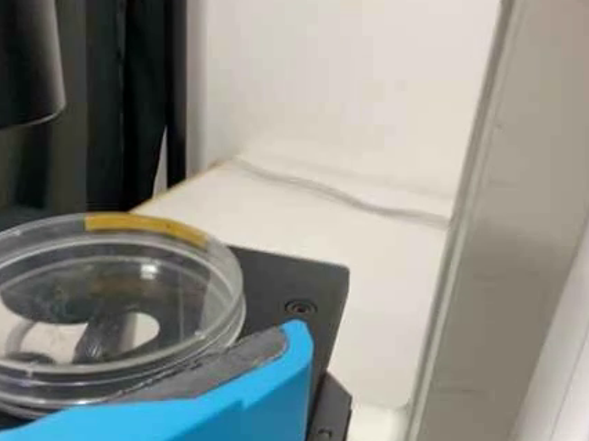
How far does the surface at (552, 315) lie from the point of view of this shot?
About 13.4cm

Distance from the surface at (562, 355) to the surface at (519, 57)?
About 7.4cm

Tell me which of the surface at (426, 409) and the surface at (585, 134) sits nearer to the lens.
The surface at (585, 134)

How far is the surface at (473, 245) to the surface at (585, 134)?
About 3.1cm

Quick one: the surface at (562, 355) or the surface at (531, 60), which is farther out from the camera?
The surface at (562, 355)

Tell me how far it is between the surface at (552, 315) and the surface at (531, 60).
About 5.4cm

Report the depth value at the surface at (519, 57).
About 11.6cm

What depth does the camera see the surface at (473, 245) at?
About 13.3cm

